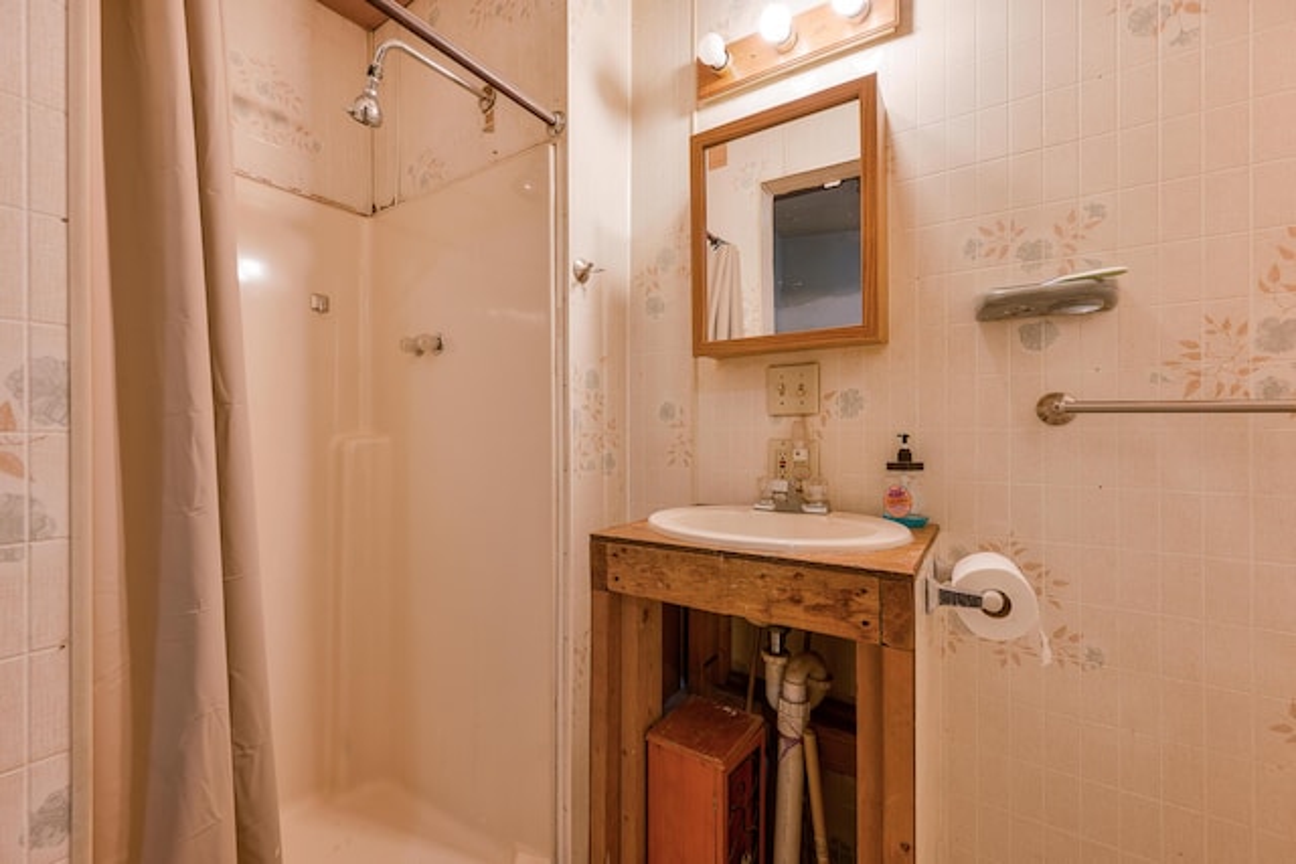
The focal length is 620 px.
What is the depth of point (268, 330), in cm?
139.4
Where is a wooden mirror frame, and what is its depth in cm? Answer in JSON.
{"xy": [865, 237], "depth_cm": 107.0}
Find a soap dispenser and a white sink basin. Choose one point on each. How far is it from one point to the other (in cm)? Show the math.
Soap dispenser: at (904, 488), depth ~ 108.2 cm
White sink basin: at (780, 529), depth ~ 112.6 cm
Gap across the image ~ 22.1 cm
Depth gap = 112.6 - 108.2 = 4.4 cm
Straight-line distance = sqrt(gap across the image**2 + depth gap**2) = sqrt(22.1**2 + 4.4**2) = 22.5 cm
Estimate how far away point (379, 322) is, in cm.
156.2
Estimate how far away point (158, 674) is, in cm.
71.4
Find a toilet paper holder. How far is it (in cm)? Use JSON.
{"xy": [966, 599], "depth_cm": 83.1}
